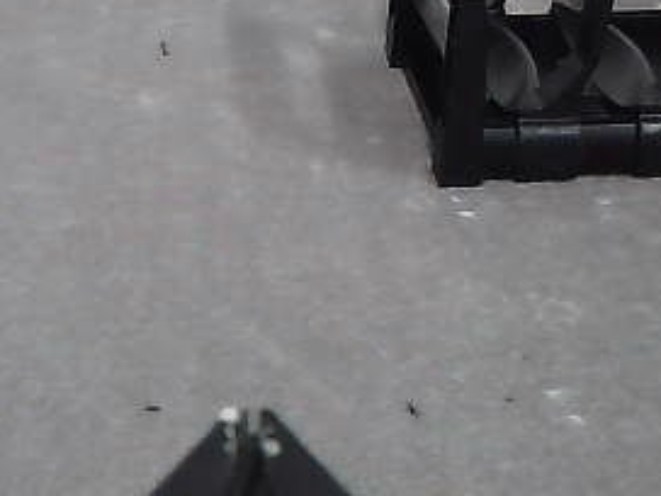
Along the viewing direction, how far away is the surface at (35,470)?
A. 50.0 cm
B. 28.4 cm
B
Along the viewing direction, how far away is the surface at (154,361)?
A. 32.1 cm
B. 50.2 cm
A
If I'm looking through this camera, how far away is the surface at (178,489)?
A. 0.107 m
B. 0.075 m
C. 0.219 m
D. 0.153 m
A
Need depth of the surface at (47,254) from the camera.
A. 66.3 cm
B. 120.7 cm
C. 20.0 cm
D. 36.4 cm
D
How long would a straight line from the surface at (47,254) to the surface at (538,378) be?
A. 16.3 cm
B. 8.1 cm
A
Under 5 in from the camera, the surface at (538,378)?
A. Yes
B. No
B
